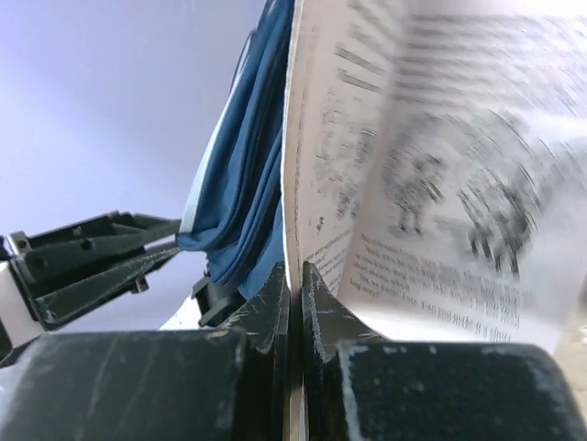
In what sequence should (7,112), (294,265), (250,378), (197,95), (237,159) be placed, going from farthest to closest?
(197,95), (7,112), (237,159), (294,265), (250,378)

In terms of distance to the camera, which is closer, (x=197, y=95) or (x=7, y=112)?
(x=7, y=112)

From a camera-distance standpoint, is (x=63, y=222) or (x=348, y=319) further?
(x=63, y=222)

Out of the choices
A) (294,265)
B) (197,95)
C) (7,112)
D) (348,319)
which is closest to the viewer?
(348,319)

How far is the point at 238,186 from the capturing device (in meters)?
0.258

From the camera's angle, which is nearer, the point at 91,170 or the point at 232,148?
the point at 232,148

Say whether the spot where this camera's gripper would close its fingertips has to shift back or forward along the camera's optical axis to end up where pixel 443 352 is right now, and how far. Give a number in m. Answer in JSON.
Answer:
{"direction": "back", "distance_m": 0.116}

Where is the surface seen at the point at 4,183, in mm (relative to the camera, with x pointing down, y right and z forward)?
(-69, -477, 573)

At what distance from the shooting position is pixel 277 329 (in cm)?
8.1

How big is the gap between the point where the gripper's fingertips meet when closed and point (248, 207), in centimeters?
12.5

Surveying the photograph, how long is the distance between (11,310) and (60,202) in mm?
431

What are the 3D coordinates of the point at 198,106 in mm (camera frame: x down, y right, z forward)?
(-228, -194, 683)

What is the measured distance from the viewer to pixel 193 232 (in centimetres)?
28.5

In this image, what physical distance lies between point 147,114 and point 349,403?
0.706m

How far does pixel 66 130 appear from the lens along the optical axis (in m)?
0.590

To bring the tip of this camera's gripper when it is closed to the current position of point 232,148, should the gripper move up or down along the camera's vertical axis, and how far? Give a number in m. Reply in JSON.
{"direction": "up", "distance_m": 0.076}

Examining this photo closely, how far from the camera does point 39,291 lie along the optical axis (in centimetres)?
27.0

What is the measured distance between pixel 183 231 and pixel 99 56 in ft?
1.524

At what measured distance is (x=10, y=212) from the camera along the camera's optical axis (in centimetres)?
59.0

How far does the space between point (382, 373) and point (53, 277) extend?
31.7 cm

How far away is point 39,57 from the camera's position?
1.778ft

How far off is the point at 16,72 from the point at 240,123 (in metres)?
0.495

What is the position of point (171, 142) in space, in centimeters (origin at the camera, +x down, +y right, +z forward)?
(-15.8, -24.6, 68.1)

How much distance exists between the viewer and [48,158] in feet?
1.938

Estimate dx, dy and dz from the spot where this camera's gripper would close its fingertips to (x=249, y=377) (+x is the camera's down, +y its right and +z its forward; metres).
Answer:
(0.001, -0.005, -0.105)

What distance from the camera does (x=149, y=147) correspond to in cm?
66.4

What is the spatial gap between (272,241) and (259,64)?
0.124 meters
